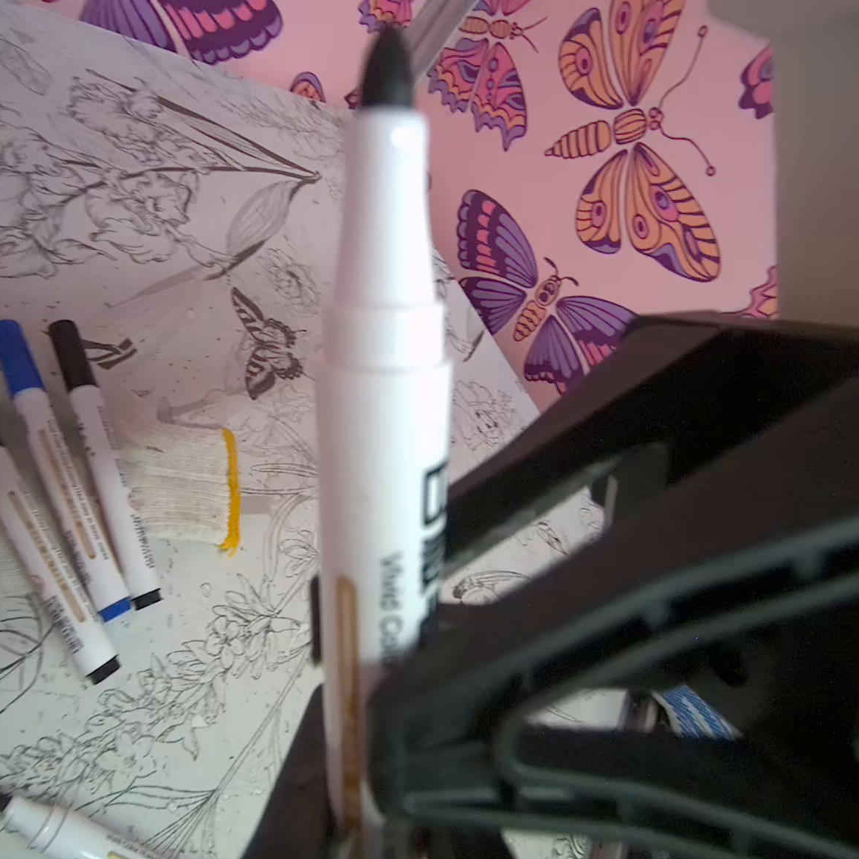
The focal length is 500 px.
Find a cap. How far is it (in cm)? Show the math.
Location: (17, 364)
Endpoints: (1, 320), (26, 388)
Apparent size = √((26 − 1)² + (388 − 320)²) = 72 px
Physical size ≈ 3.3 cm
Depth = focal length × physical size / apparent size = 500 × 3.3 / 72 = 22.9 cm
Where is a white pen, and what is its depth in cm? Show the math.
Location: (391, 499)
Endpoints: (320, 455), (447, 455)
Apparent size = 447 − 320 = 127 px
Physical size ≈ 1.2 cm
Depth = focal length × physical size / apparent size = 500 × 1.2 / 127 = 4.7 cm
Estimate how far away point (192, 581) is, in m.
0.261
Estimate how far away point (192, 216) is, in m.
0.382
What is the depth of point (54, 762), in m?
0.194
